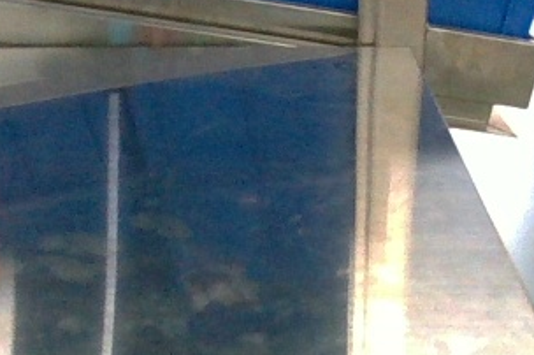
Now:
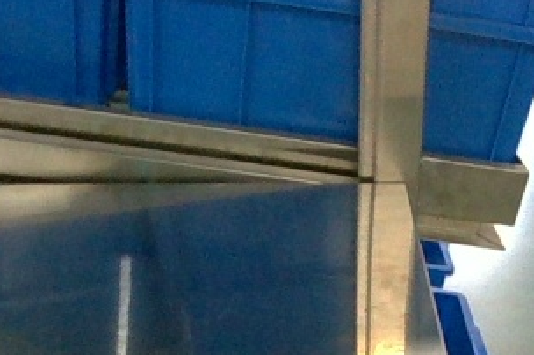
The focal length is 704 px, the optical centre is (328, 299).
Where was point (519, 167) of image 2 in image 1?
[533, 42]
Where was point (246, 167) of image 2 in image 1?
[234, 34]
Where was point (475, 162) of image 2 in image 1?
[485, 34]
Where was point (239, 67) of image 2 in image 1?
out of view
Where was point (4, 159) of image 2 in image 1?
out of view
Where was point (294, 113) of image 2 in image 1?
out of view
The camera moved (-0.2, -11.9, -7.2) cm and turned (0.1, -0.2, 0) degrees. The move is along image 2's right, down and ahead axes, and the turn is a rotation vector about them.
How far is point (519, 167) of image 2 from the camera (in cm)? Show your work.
Match in image 1: (533, 42)
Lens distortion: small
With the camera's turn undone = (533, 42) rotated by (-0.1, 0.2, 0) degrees = (536, 43)
Shift in y = 43 - 167 = -124 px
Pixels from centre = 43 - 299 = -256 px
Depth = (focal length × move down - pixels from centre × move ahead) / shift = (704 × (-11.9) - (-256) × (-7.2)) / (-124) = (-8377.6 - 1843.2) / (-124) = -10220.8 / (-124) = 82.4 cm
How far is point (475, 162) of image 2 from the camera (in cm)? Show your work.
Match in image 1: (485, 34)
Lens distortion: small
With the camera's turn undone = (485, 34) rotated by (-0.1, 0.2, 0) degrees = (487, 35)
Shift in y = 35 - 162 = -127 px
Pixels from centre = 35 - 299 = -264 px
Depth = (focal length × move down - pixels from centre × move ahead) / shift = (704 × (-11.9) - (-264) × (-7.2)) / (-127) = (-8377.6 - 1900.8) / (-127) = -10278.4 / (-127) = 80.9 cm
